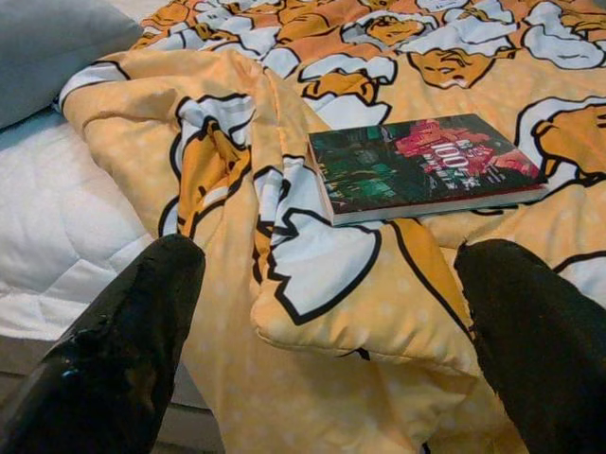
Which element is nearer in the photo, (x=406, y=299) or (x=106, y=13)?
(x=406, y=299)

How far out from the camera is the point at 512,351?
7.8 cm

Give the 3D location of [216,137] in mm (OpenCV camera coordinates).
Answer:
(-81, -86, 375)

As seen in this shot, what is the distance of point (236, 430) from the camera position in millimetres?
337

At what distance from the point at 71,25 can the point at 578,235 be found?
61.1 centimetres

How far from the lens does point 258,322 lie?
243 millimetres

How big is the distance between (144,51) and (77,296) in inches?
12.84

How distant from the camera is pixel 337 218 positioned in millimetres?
318

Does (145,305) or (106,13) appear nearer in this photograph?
(145,305)

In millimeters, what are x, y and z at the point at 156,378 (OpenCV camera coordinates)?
(-26, 27, 70)

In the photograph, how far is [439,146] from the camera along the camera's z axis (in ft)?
1.269

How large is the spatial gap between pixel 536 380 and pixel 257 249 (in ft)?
0.810

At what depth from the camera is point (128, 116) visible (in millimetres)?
399

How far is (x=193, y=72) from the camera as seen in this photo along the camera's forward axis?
20.28 inches

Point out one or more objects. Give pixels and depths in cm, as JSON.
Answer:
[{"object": "book", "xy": [422, 165], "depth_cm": 36.5}]

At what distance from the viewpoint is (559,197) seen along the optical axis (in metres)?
0.335

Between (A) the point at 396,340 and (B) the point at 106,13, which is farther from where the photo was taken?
(B) the point at 106,13

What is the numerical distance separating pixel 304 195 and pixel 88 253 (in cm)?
23.3
